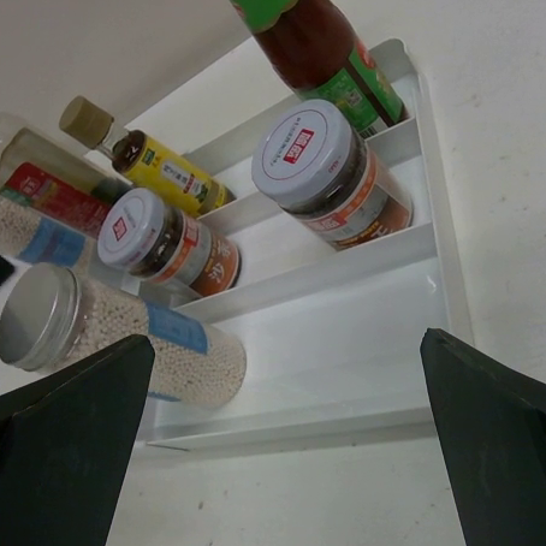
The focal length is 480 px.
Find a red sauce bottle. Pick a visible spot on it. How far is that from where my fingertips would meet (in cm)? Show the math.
Where the fingertips would meet: at (285, 342), depth ≈ 14.9 cm
Red sauce bottle: at (314, 48), depth ≈ 26.9 cm
Forward = object depth − fingertip depth = 26.9 − 14.9 = 12.0 cm
Right of the fingertips ≈ 1.2 cm
Down from the fingertips ≈ -15.2 cm
Straight-line distance = √(forward² + right² + down²) = √(12.0² + 1.2² + (-15.2)²) = 19.4 cm
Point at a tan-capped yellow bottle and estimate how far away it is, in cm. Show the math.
Pixel: (148, 162)
Edges: (65, 110), (216, 207)
Size in the image = √((216 − 65)² + (207 − 110)²) = 179 px
Actual size ≈ 13.3 cm
Distance from the camera = focal length × actual size / size in the image = 480 × 13.3 / 179 = 35.7 cm
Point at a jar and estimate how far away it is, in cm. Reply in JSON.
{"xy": [314, 165], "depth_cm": 24.3}
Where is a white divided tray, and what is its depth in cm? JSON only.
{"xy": [330, 324], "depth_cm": 31.9}
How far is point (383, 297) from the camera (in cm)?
30.2
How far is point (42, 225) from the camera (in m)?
0.477
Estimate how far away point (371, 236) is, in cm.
28.9
